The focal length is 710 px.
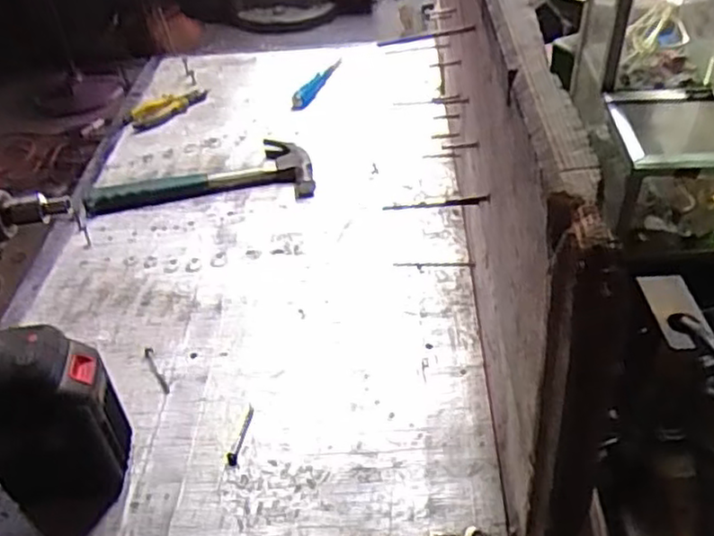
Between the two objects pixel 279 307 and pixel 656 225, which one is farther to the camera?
pixel 279 307

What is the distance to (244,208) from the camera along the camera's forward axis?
100.0 cm

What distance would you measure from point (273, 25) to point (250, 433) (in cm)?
98.9

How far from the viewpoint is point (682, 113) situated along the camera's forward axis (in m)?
0.867

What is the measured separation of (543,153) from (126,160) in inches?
35.06

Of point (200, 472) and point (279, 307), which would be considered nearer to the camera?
point (200, 472)

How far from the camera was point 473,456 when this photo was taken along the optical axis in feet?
2.250

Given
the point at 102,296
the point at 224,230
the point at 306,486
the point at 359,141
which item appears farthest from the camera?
the point at 359,141

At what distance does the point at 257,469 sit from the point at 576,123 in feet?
1.542

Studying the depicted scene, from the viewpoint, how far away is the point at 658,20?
0.768 m

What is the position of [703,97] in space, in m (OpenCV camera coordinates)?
(0.346, -0.170, 0.705)

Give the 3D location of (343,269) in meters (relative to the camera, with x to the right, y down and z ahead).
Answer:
(-0.017, 0.002, 0.904)

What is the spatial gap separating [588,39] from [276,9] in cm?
82.6

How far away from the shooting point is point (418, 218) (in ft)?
3.171

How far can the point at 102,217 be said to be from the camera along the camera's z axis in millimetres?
994

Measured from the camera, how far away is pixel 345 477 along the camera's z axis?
2.230ft

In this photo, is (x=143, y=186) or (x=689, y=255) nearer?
(x=689, y=255)

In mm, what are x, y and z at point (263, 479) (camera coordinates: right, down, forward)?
(-90, 205, 682)

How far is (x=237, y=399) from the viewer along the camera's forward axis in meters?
0.753

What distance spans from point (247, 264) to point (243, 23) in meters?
0.748

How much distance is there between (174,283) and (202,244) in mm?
81

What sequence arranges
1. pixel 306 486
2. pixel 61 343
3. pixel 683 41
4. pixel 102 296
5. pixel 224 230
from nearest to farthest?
pixel 61 343, pixel 306 486, pixel 683 41, pixel 102 296, pixel 224 230

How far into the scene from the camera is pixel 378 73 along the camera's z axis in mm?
1189
